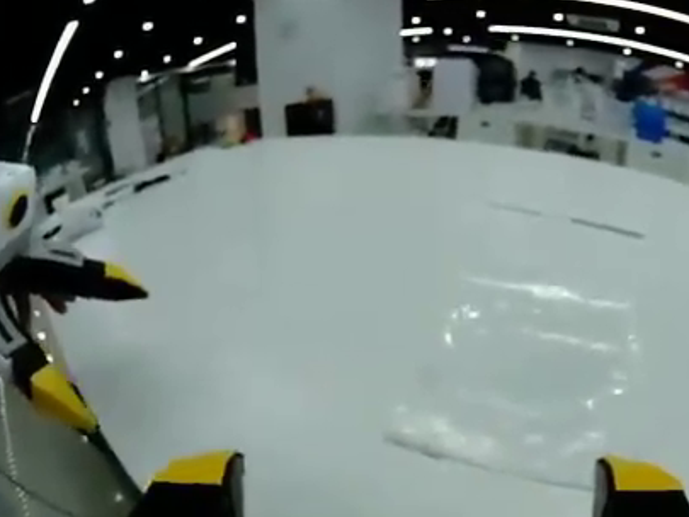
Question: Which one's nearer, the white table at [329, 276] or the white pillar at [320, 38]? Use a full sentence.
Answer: Of the white pillar at [320, 38] and the white table at [329, 276], the one nearer the lens is the white table.

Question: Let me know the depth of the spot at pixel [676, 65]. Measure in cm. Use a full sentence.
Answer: As far as I can tell, the spot at pixel [676, 65] is 279 centimetres from the camera.

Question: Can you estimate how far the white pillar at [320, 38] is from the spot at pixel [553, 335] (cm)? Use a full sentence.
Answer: The 3D distance between the spot at pixel [553, 335] and the white pillar at [320, 38] comes to 290 centimetres.

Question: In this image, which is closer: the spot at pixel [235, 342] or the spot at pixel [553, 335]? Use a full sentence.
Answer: The spot at pixel [235, 342] and the spot at pixel [553, 335] differ in depth, and the closer of them is the spot at pixel [553, 335].

